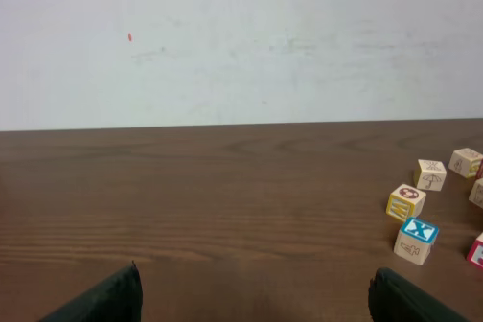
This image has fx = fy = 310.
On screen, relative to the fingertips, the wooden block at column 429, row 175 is higher.
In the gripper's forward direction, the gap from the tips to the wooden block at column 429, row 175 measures 28.5cm.
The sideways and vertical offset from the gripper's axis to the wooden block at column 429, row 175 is 22.2cm to the right and 10.5cm down.
